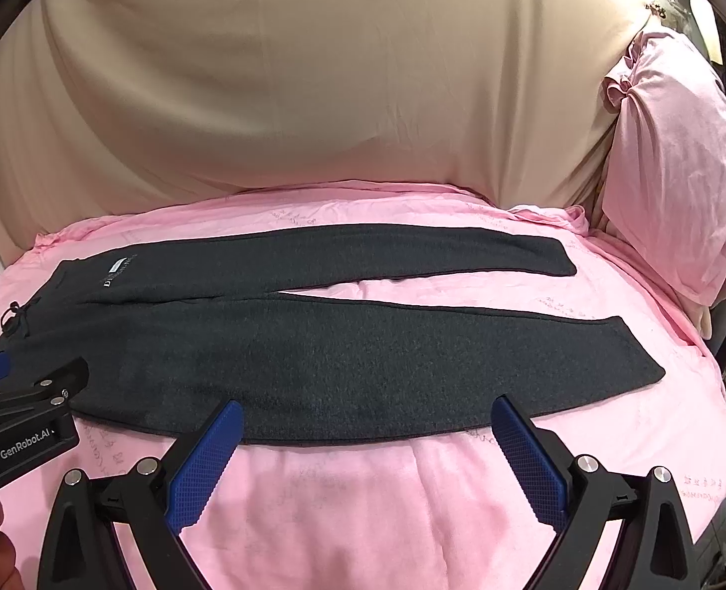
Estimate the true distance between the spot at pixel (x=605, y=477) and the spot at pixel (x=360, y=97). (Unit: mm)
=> Approx. 533 mm
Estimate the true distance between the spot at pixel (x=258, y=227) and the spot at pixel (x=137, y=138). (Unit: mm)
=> Approx. 318 mm
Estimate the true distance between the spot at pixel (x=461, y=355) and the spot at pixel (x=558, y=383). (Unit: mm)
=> Approx. 105 mm
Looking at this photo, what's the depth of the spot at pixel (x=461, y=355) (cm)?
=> Approx. 27.4 cm
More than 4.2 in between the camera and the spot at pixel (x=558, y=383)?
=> Yes
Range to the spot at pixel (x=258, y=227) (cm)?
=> Approx. 52.1 cm
